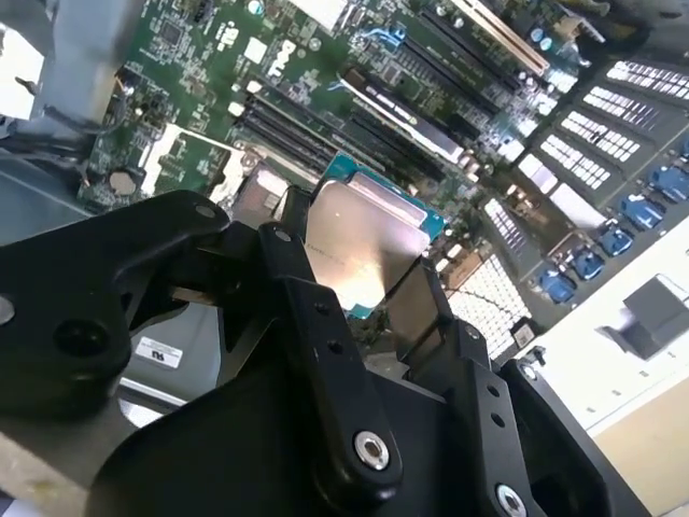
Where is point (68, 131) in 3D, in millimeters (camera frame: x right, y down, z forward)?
(-223, -102, 341)

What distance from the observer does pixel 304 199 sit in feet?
0.458

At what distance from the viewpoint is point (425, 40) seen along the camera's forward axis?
29.3 cm

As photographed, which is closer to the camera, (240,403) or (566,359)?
(240,403)

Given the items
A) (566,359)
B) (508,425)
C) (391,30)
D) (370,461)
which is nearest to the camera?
(370,461)

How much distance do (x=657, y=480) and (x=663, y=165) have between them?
2.769 meters

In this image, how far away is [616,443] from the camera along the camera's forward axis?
206.4cm

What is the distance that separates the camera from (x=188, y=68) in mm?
302

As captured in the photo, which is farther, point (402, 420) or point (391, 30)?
point (391, 30)

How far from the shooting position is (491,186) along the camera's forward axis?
0.285 meters

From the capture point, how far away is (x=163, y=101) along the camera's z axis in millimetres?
314

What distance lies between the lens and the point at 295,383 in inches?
2.94

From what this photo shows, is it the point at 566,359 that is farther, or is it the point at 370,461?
the point at 566,359

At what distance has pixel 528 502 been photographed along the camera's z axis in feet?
0.222

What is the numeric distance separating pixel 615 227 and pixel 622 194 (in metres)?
0.019

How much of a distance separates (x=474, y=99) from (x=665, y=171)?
13.7 centimetres

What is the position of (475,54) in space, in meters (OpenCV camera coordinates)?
(0.091, -0.141, 0.293)

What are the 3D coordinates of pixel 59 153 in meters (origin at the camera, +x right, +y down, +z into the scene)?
(-0.233, -0.086, 0.345)

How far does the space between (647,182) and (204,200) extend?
238mm

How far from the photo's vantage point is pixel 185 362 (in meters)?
0.306

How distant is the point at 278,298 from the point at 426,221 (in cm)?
7.1

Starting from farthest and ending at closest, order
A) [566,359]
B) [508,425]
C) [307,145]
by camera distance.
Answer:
1. [566,359]
2. [307,145]
3. [508,425]

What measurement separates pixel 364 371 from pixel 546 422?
52 millimetres
